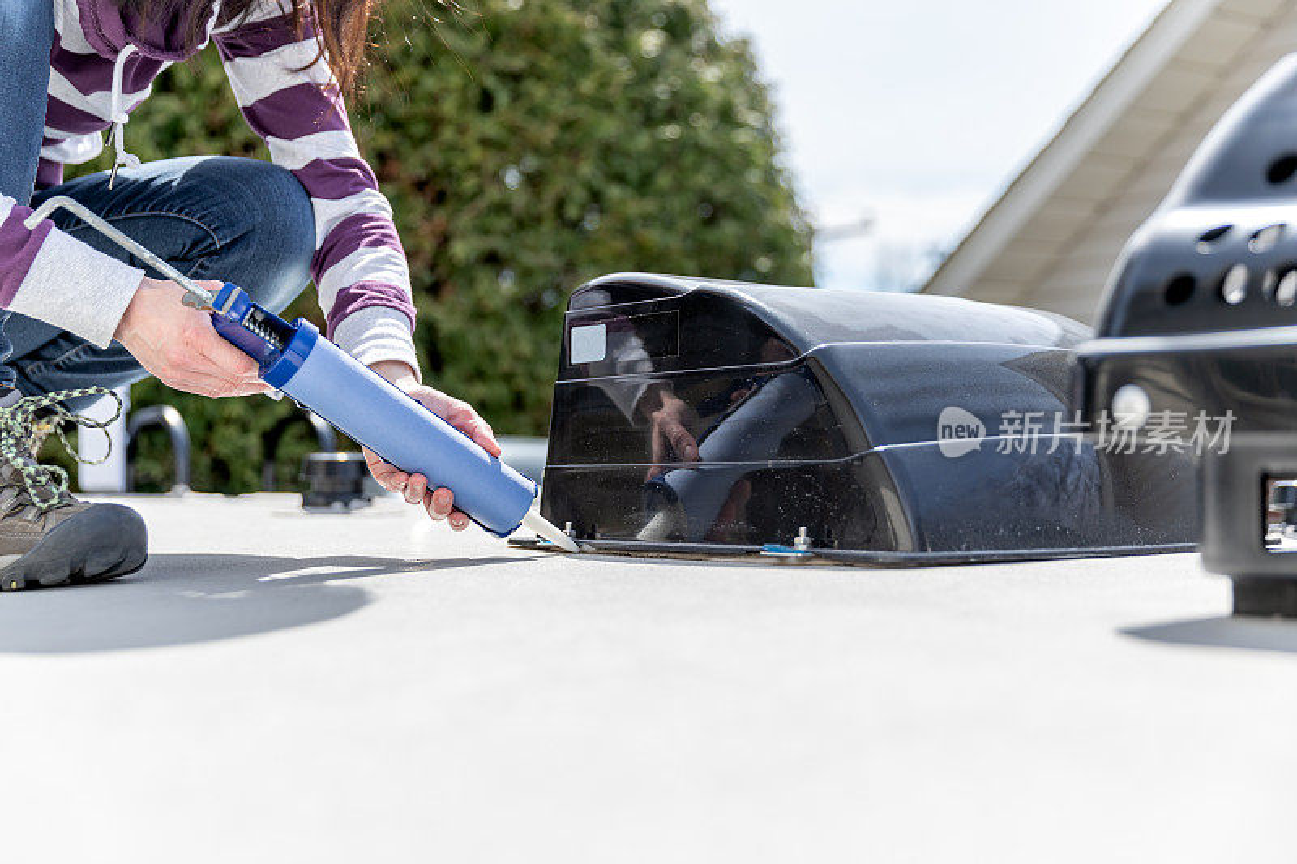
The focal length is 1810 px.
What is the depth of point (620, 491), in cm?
149.5
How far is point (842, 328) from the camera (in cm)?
138.4
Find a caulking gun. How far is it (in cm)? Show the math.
Pixel: (351, 396)
Edge pixels: (49, 201), (574, 547)
Size in the image = sqrt((574 - 49)**2 + (547 - 201)**2) = 629 px
Physical size ~ 44.0 cm
Distance = focal length * physical size / size in the image = 1810 * 44.0 / 629 = 126.6 cm
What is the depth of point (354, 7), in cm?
143.4
